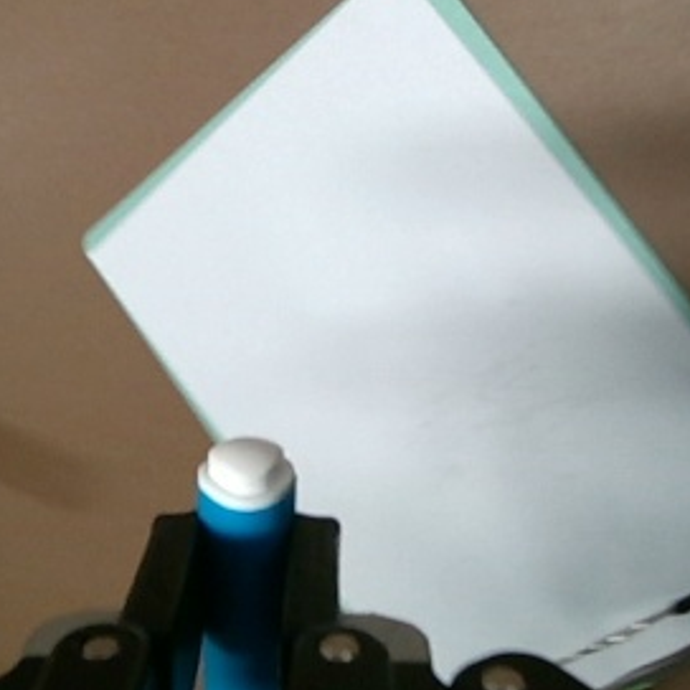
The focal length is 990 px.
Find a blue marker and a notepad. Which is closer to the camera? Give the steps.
Blue marker: at (244, 478), depth ≈ 15.0 cm
Notepad: at (386, 280), depth ≈ 43.1 cm
Depths: 15.0 < 43.1
Closer to the camera: blue marker
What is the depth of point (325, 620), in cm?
12.6
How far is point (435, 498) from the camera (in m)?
0.439
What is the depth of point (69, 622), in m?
0.127
